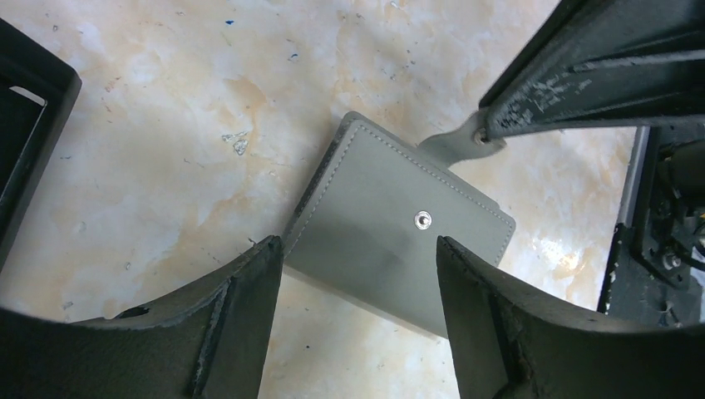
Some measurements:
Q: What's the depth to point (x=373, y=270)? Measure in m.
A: 0.169
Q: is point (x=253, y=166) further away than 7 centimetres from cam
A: yes
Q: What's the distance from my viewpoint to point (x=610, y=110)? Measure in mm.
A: 132
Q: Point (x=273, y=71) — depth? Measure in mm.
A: 181
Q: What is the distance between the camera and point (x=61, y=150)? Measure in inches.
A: 5.4
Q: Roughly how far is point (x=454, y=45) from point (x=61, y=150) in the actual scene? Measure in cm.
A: 22.7
